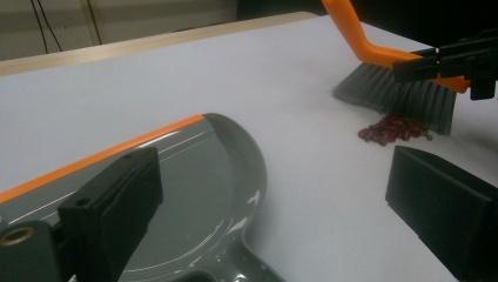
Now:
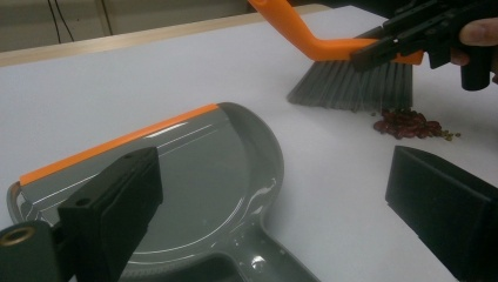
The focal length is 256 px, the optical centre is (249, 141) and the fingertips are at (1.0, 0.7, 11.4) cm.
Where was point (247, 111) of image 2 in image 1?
[232, 122]
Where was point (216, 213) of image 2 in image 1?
[199, 228]
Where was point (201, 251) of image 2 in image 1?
[182, 268]
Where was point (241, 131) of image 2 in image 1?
[226, 141]
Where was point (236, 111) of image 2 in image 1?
[222, 121]
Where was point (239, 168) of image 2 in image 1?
[223, 180]
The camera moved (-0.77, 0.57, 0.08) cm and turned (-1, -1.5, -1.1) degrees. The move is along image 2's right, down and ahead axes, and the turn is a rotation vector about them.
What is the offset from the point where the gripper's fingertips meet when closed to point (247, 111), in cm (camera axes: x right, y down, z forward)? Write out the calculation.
In image 1: (232, 122)
Lens distortion: small
Without the rotation = (232, 122) rotated by (1, 1.5, 1.1) degrees = (239, 117)
Shift in x = 239 - 247 = -8 px, too small to triangulate
Depth ≈ 24.4 cm
Right of the camera = (x - centre x) * depth / focal length = (247 - 249) * 24.4 / 256 = -0.2 cm
Down from the camera = (y - centre y) * depth / focal length = (111 - 141) * 24.4 / 256 = -2.9 cm
From the fingertips = (right, down, depth) - fingertips = (-0.2, -2.9, 24.4) - (1.0, 0.7, 11.4) = (-1.2, -3.6, 13.0) cm
If I closed now, would that point be between the fingertips? no
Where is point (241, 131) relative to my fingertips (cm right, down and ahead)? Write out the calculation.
In image 1: (226, 141)
Lens distortion: small
Without the rotation = (226, 141) rotated by (1, 1.5, 1.1) degrees = (233, 136)
Shift in x = 233 - 241 = -8 px, too small to triangulate
Depth ≈ 24.5 cm
Right of the camera = (x - centre x) * depth / focal length = (241 - 249) * 24.5 / 256 = -0.8 cm
Down from the camera = (y - centre y) * depth / focal length = (131 - 141) * 24.5 / 256 = -1.0 cm
From the fingertips = (right, down, depth) - fingertips = (-0.8, -1.0, 24.5) - (1.0, 0.7, 11.4) = (-1.8, -1.7, 13.1) cm
If I closed now, would that point be between the fingertips? no
